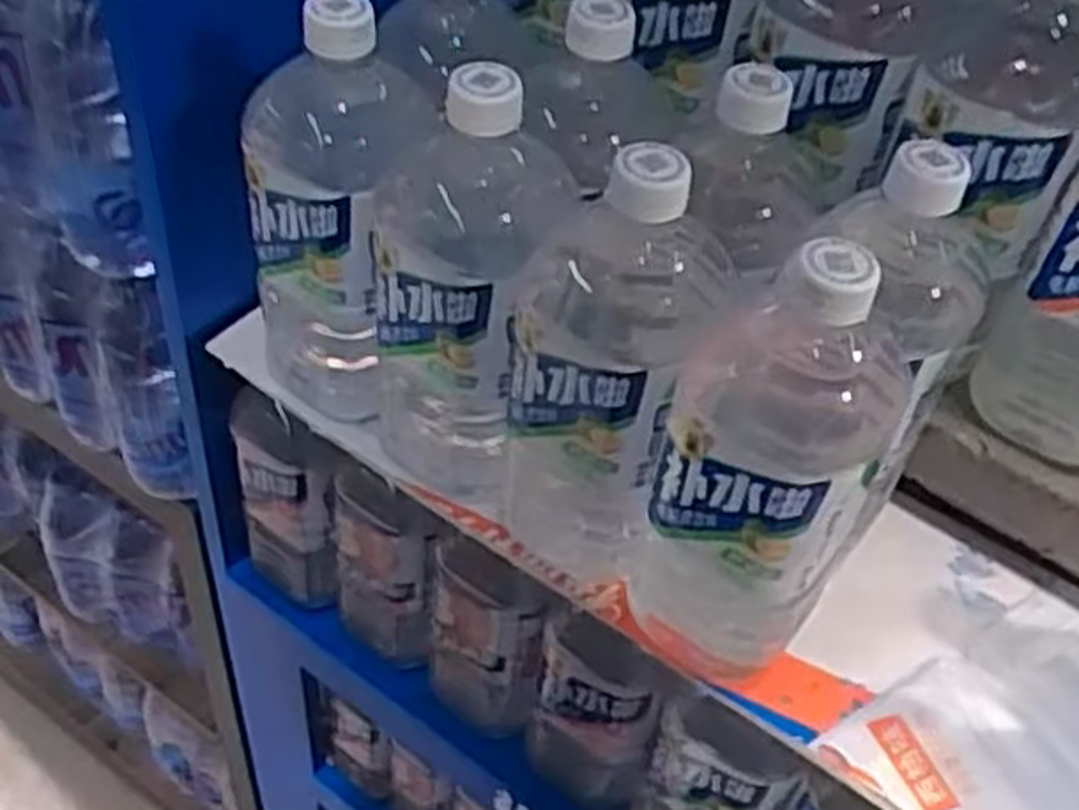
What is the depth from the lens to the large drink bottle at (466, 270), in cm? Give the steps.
Edges: (512, 69), (398, 465)
Physical span across the view ~ 19.2 cm
Apparent span = sqrt((512 - 398)**2 + (465 - 69)**2) = 412 px
Focal length ~ 1140 px
Depth = focal length * physical span / apparent span = 1140 * 19.2 / 412 = 53.1 cm
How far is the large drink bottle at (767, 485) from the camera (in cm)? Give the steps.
Edges: (868, 248), (667, 656)
Physical span across the view ~ 19.3 cm
Apparent span = sqrt((868 - 667)**2 + (656 - 248)**2) = 455 px
Depth = focal length * physical span / apparent span = 1140 * 19.3 / 455 = 48.4 cm
